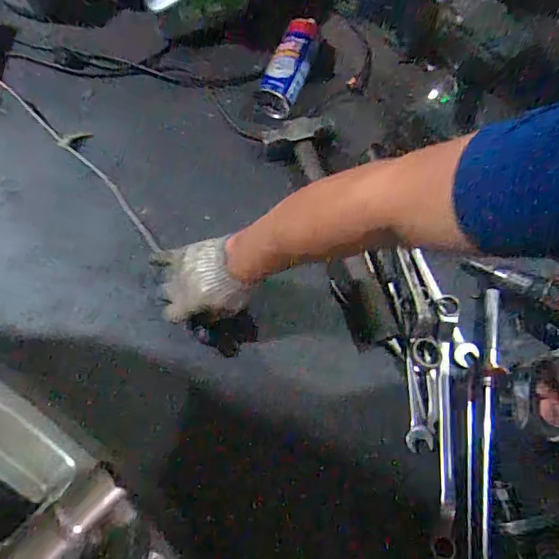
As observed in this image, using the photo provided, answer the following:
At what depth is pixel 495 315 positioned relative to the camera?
2.319 ft

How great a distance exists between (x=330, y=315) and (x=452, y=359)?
0.599 ft

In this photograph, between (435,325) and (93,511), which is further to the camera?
(435,325)

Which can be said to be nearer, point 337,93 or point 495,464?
point 495,464

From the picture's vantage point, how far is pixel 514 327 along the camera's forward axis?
0.704 m

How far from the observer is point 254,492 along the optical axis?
0.664m

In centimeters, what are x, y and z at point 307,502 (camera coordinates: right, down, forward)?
(3.7, 29.3, 66.0)

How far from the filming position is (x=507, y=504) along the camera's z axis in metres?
0.629

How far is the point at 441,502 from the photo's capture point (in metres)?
0.644

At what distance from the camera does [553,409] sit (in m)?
0.649

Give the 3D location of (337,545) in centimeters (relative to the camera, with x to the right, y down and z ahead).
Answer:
(7.3, 33.6, 63.3)

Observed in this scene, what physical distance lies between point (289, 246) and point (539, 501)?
0.446m

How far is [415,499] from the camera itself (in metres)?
0.651

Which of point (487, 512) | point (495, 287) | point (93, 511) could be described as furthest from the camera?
point (495, 287)

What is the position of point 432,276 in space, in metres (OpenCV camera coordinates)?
(0.215, -0.004, 0.703)

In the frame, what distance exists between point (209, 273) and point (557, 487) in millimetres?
511

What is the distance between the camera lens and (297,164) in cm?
82.8

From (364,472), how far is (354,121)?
51.7 centimetres

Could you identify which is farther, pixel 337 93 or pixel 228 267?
pixel 337 93

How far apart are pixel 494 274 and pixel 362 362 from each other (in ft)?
0.723

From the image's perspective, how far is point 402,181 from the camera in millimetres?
636

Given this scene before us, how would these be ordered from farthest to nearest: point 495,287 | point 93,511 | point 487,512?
point 495,287, point 487,512, point 93,511

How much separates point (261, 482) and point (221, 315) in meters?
0.229
